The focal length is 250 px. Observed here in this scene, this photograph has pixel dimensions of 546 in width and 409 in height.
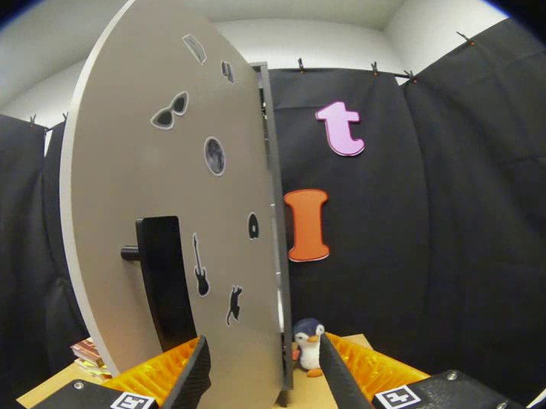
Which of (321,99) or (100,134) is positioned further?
(321,99)

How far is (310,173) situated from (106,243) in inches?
30.18

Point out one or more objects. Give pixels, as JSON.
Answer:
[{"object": "leaping cat", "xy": [234, 305]}, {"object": "small stuffed penguin", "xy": [310, 346]}, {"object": "pale grey shoe cabinet door", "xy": [149, 203]}, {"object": "round disc", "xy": [215, 156]}, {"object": "dark upright handle", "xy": [163, 288]}, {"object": "guitar", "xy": [203, 284]}]

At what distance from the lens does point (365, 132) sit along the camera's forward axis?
0.828 metres

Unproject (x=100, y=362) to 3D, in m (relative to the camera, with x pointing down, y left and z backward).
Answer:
(0.533, 0.535, -0.477)

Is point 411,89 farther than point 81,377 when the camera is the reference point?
Yes

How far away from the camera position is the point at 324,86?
861 mm

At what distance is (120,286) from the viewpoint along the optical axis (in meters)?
0.110

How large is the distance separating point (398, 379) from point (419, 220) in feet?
2.710

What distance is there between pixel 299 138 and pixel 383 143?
0.301 meters

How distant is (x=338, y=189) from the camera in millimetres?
816

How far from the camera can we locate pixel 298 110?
858 millimetres

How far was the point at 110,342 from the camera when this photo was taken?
0.295 ft

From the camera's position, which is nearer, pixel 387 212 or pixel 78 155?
pixel 78 155

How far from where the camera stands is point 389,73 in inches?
33.02

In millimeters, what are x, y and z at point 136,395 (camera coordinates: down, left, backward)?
(79, 51, -56)

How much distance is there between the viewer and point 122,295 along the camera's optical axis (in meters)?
0.109

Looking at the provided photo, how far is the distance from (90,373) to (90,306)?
2.804ft
